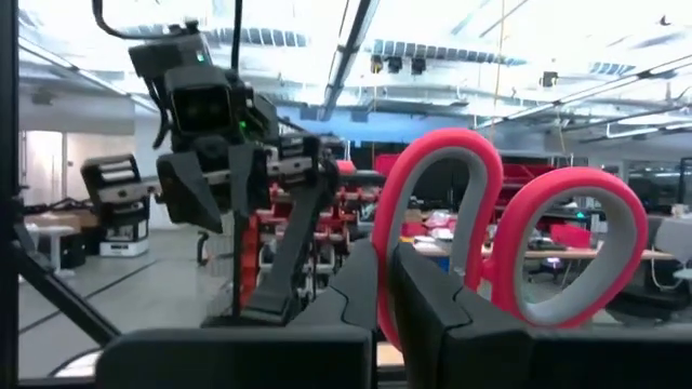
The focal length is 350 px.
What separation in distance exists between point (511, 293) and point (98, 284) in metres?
4.328

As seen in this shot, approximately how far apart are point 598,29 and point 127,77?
18.891 feet

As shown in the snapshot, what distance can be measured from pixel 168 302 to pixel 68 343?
2.584ft

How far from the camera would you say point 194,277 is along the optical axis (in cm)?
388.2

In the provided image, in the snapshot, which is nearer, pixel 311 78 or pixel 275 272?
pixel 275 272

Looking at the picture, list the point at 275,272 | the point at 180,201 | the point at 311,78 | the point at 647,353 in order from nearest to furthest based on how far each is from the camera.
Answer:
1. the point at 647,353
2. the point at 180,201
3. the point at 275,272
4. the point at 311,78

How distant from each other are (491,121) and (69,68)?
550.2cm

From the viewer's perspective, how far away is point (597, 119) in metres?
4.870

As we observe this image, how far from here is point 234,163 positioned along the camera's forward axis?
11.00 inches

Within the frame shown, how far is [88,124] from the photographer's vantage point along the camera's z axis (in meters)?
4.648

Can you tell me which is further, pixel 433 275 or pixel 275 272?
pixel 275 272

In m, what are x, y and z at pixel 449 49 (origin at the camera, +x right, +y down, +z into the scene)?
(1.189, -1.720, 4.044)

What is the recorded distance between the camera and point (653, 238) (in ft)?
8.464

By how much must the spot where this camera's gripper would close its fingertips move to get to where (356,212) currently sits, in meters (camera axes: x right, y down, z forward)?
(0.042, 0.079, 1.997)

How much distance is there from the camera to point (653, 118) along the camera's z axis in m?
4.746

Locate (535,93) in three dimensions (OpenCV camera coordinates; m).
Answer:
(2.589, -1.414, 4.747)

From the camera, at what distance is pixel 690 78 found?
438.1 cm

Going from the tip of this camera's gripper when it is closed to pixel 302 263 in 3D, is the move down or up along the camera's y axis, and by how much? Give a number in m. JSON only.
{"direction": "down", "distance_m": 0.089}

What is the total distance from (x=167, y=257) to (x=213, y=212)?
4.997 m

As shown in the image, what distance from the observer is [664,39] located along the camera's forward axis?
3869 millimetres

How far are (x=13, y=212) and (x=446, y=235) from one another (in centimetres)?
221.6

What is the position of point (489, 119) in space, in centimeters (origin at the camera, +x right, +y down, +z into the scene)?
(208.6, -113.1, 510.0)

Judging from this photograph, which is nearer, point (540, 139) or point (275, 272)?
point (275, 272)

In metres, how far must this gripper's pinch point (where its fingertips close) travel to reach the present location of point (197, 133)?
0.246

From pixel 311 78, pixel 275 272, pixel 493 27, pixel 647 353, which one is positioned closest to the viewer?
pixel 647 353

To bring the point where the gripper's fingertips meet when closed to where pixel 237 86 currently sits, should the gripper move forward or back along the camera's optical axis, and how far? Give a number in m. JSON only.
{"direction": "forward", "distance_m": 0.189}

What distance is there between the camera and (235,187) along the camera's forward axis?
26.3 centimetres
